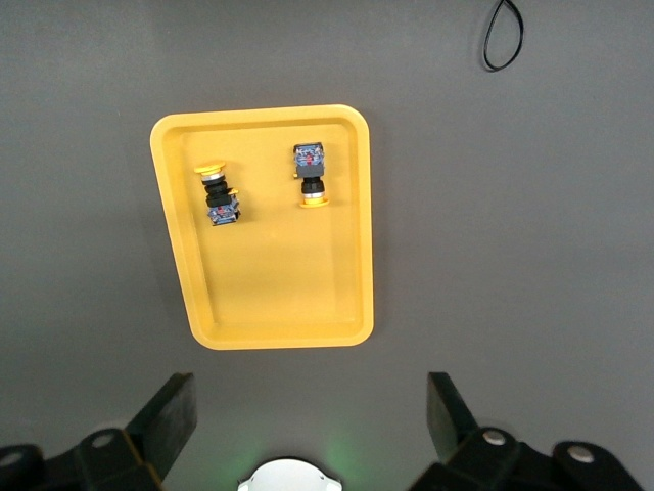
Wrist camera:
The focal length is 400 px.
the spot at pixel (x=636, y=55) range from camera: 460 millimeters
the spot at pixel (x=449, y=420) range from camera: 119 millimeters
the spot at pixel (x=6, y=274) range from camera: 585 millimeters
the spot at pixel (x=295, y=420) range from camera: 672 millimeters
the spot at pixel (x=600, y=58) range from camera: 462 millimeters
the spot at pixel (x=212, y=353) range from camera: 626 millimeters
